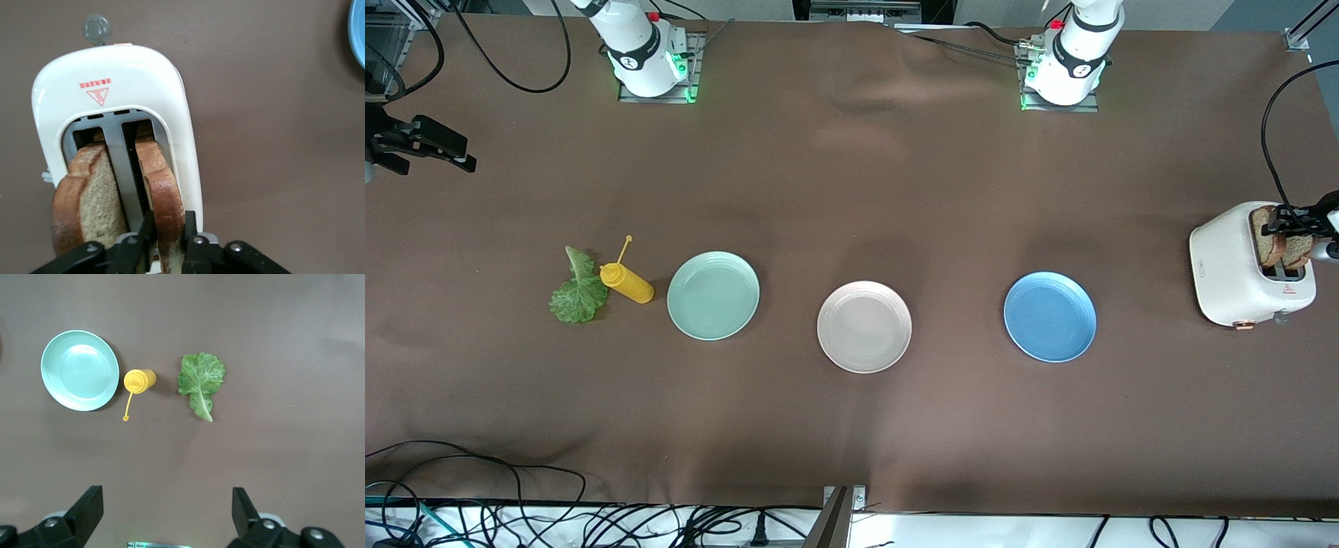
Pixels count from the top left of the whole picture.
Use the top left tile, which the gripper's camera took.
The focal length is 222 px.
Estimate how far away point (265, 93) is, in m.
0.342
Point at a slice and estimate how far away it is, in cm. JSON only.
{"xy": [162, 191], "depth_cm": 13.9}
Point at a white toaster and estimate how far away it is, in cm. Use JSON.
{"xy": [113, 79], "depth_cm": 16.9}
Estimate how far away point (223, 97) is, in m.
0.341
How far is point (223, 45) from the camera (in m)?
0.320
